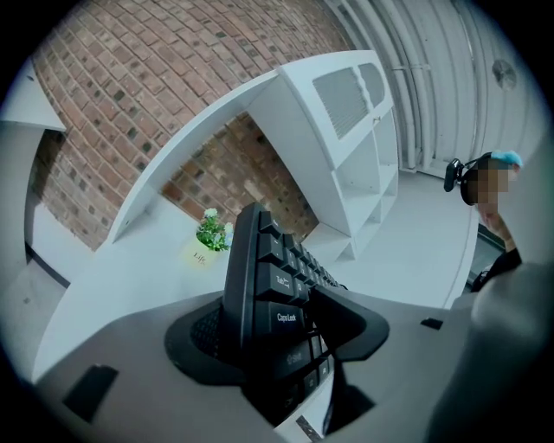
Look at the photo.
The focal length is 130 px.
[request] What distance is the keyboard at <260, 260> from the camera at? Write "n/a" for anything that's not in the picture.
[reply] approximately 9.1 centimetres
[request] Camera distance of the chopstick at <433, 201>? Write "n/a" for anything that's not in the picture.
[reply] n/a
